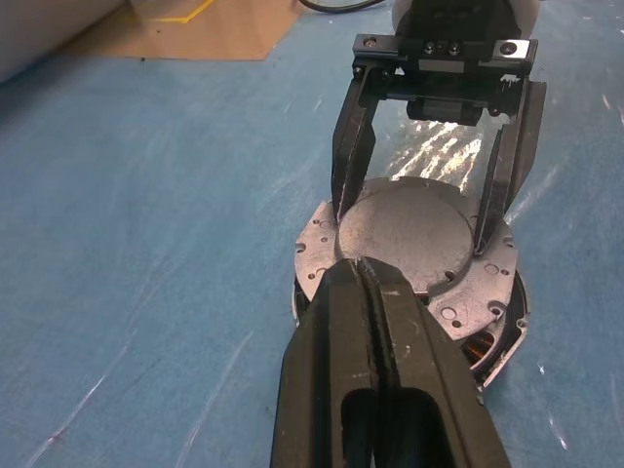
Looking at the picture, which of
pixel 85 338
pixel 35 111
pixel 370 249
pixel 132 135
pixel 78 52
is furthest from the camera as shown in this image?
pixel 78 52

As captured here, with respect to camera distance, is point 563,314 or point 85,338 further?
point 85,338

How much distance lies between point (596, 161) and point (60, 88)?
1.613ft

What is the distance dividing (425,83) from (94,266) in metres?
0.21

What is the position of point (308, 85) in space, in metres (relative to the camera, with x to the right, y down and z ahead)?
(-0.004, -0.131, 0.333)

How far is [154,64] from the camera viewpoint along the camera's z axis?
409 mm

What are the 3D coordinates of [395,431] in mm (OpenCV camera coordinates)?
(14, 33, 63)

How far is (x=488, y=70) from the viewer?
0.515ft

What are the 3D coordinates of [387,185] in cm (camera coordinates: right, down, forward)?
(3.5, -2.3, 17.9)

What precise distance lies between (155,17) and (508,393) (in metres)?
0.59

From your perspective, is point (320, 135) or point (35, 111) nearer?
point (320, 135)

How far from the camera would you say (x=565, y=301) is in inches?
6.67

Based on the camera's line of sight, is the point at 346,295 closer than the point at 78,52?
Yes

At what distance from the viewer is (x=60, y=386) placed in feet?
0.59

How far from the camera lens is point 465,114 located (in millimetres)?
182

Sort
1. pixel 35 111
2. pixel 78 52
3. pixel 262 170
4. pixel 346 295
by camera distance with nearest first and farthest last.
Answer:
1. pixel 346 295
2. pixel 262 170
3. pixel 35 111
4. pixel 78 52

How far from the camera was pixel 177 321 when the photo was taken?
19.5 centimetres

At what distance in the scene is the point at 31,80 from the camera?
0.44 meters

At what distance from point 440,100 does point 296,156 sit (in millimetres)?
116

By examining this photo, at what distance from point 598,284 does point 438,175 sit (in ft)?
0.34

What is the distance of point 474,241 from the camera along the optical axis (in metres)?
0.15

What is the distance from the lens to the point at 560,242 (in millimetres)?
191
